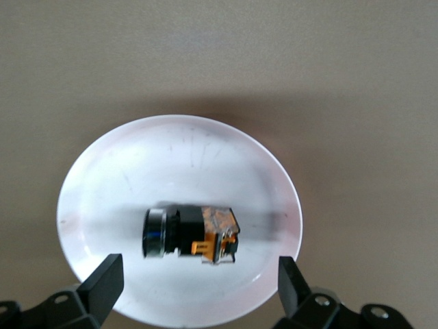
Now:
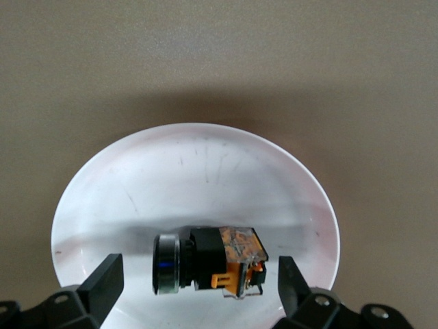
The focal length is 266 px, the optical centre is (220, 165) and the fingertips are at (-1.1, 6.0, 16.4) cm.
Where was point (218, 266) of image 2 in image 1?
[198, 235]
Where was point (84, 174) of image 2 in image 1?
[87, 156]
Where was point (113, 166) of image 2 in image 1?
[112, 149]
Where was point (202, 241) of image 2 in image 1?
[185, 215]
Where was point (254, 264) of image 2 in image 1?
[228, 236]
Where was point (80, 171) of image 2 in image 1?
[84, 153]
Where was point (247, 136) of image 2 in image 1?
[228, 129]
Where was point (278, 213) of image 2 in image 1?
[253, 197]
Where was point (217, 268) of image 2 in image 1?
[197, 237]
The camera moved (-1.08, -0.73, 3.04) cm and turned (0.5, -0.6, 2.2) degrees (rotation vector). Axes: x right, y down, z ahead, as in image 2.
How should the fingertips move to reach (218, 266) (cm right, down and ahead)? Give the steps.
In image 1: (198, 235)
Lens distortion: small
Without the rotation = (198, 235) rotated by (-0.5, 0.6, -2.2) degrees = (204, 238)
Shift in y = 238 - 266 = -28 px
Pixels from centre = 238 - 165 = 73 px
Depth = (focal length * move down - pixels from centre * move ahead) / shift = (266 * (-0.73) - 73 * 3.04) / (-28) = (-194.18 - 221.92) / (-28) = -416.1 / (-28) = 14.9 cm
Right of the camera = (x - centre x) * depth / focal length = (218 - 220) * 14.9 / 266 = -0.1 cm
Down from the camera = (y - centre y) * depth / focal length = (266 - 165) * 14.9 / 266 = 5.7 cm
Offset = (right, down, depth) - fingertips = (-0.1, 5.7, 14.9) - (-1.1, 6.0, 16.4) = (1.0, -0.3, -1.5) cm
If I closed now, would that point be between the fingertips? yes
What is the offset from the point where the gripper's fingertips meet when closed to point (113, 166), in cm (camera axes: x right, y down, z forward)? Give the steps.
In image 1: (112, 149)
Lens distortion: small, but the parallax is too slight for a reliable depth
Depth: about 16.3 cm
Right of the camera = (x - centre x) * depth / focal length = (113 - 220) * 16.3 / 266 = -6.6 cm
Down from the camera = (y - centre y) * depth / focal length = (166 - 165) * 16.3 / 266 = 0.1 cm
Offset = (right, down, depth) - fingertips = (-6.6, 0.1, 16.3) - (-1.1, 6.0, 16.4) = (-5.5, -5.9, -0.1) cm
If I closed now, would that point be between the fingertips? no
